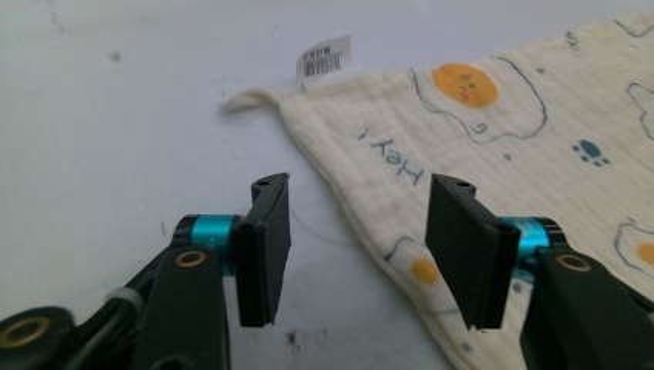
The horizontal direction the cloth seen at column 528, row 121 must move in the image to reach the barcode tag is left.
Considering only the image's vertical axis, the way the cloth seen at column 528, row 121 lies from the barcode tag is down.
